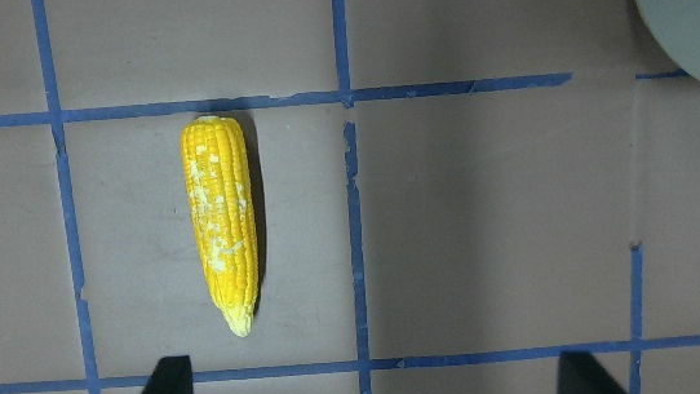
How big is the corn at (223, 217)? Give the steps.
Real size ≈ 18.2 cm
Opposite edges: (208, 117), (241, 337)
Size in the image = √((241 − 208)² + (337 − 117)²) = 222 px
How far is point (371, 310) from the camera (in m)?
0.515
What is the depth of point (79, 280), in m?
0.508
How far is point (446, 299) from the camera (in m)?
0.514
